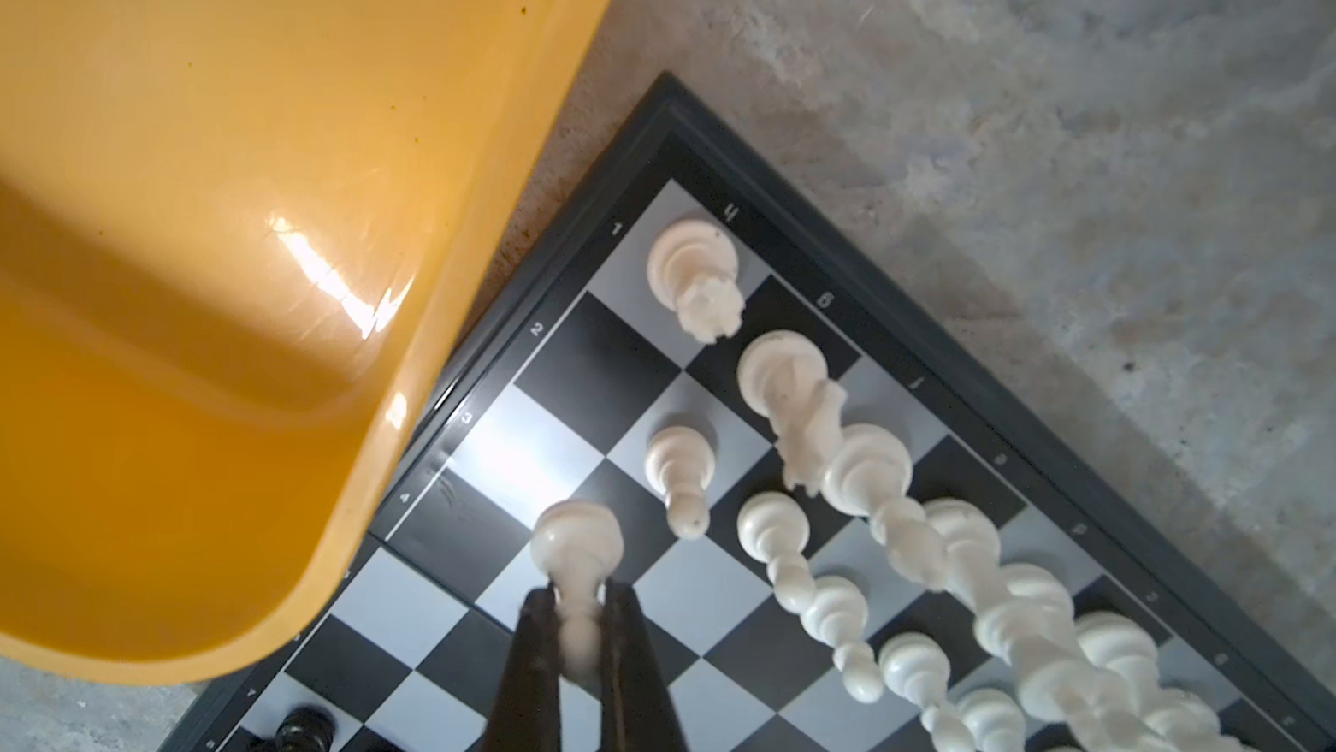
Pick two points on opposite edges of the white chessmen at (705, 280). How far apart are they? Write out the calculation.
True size: about 1.7 cm
Edges: (650, 289), (737, 275)
Size in the image = sqrt((737 - 650)^2 + (289 - 275)^2) = 88 px
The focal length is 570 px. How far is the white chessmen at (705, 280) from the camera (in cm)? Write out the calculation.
Depth = focal length * true size / size in the image = 570 * 1.7 / 88 = 11.0 cm
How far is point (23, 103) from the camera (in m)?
0.136
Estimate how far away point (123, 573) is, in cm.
11.6
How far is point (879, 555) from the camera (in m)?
0.138
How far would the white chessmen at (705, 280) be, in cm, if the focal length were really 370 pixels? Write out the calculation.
Depth = focal length * true size / size in the image = 370 * 1.7 / 88 = 7.1 cm
